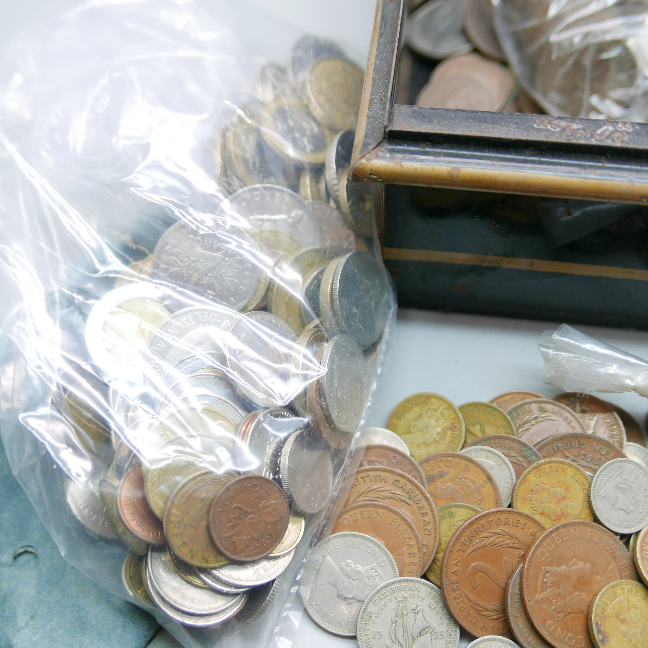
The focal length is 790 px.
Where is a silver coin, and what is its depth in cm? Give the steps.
Pixel: (209, 262)
Edge pixels: (155, 248), (258, 276)
Span in the image = √((258 - 155)² + (276 - 248)²) = 107 px
Real span ≈ 2.6 cm
Depth = focal length × real span / span in the image = 790 × 2.6 / 107 = 19.2 cm
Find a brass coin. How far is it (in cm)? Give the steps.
Pixel: (427, 424)
Edge pixels: (390, 413), (465, 436)
Span in the image = √((465 - 390)² + (436 - 413)²) = 78 px
Real span ≈ 2.1 cm
Depth = focal length × real span / span in the image = 790 × 2.1 / 78 = 21.3 cm
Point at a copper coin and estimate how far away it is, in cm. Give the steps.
Pixel: (485, 567)
Edge pixels: (465, 628), (507, 508)
Span in the image = √((507 - 465)² + (628 - 508)²) = 127 px
Real span ≈ 3.0 cm
Depth = focal length × real span / span in the image = 790 × 3.0 / 127 = 18.7 cm
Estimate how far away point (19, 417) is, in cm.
18.4
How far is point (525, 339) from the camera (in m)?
0.238
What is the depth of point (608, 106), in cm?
24.1
